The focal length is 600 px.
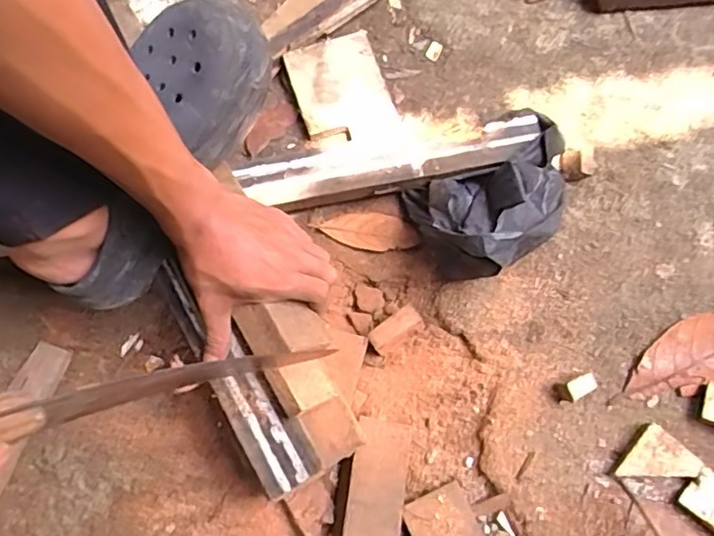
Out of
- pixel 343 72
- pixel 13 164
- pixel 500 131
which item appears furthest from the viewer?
pixel 343 72

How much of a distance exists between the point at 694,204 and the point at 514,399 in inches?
11.39

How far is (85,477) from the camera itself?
0.573 m

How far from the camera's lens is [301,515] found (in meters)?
0.546

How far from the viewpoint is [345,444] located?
1.601 ft

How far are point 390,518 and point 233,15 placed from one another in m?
0.440

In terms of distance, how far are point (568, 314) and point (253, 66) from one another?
15.03 inches

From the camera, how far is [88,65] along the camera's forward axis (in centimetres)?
29.9

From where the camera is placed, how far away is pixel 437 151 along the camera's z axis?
2.049ft

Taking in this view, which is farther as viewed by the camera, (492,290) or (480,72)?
(480,72)

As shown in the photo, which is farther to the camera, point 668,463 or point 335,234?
point 335,234

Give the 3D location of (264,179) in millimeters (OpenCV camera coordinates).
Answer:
(-97, -93, 630)

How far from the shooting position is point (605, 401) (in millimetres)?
575

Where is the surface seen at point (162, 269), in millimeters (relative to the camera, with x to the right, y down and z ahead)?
(-172, 2, 531)

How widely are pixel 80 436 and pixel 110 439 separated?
0.031 metres

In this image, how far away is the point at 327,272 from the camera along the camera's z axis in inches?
19.34

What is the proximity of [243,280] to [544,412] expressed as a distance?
1.043 feet

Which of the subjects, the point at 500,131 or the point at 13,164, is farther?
the point at 500,131

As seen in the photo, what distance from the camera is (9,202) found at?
1.284 ft

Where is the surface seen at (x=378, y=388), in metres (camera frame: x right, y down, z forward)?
(0.021, 0.121, 0.601)

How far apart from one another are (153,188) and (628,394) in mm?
467

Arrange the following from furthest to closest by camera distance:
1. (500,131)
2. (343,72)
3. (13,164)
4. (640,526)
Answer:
(343,72) > (500,131) > (640,526) > (13,164)

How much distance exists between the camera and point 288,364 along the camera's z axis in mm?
468
